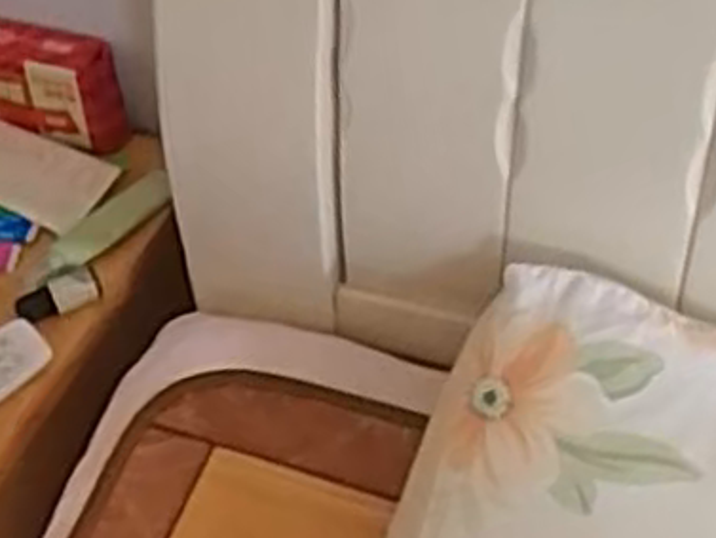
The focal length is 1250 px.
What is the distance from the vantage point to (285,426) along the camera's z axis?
30.31 inches

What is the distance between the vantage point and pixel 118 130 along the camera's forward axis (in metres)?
0.991

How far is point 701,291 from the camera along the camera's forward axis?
71.8 cm

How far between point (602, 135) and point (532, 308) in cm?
14.0

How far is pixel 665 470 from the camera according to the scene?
62.5cm

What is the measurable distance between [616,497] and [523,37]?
0.249 m

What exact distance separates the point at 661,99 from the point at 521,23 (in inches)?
4.77

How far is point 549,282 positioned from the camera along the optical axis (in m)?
0.709

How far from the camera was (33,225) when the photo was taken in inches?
36.68

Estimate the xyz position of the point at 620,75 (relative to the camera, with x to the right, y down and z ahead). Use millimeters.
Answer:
(156, -116, 748)

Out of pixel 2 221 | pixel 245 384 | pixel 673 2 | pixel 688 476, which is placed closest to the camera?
pixel 688 476

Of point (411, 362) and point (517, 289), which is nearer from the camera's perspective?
point (517, 289)

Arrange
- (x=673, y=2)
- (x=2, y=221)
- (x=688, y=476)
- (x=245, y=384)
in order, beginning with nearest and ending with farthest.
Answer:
(x=688, y=476) → (x=673, y=2) → (x=245, y=384) → (x=2, y=221)

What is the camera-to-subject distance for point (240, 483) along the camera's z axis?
0.748m

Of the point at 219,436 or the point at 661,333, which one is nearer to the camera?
the point at 661,333

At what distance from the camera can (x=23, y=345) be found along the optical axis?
2.765ft

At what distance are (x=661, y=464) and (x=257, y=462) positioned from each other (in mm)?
248

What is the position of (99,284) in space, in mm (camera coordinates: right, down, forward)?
(-189, 11, 907)

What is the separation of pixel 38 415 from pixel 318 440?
20.2cm

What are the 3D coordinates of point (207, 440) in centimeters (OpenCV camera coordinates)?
(-9.2, 10.5, 76.5)

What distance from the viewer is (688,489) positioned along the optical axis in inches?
24.43

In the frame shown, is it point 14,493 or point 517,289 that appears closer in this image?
point 517,289

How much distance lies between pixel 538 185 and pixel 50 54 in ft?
1.332
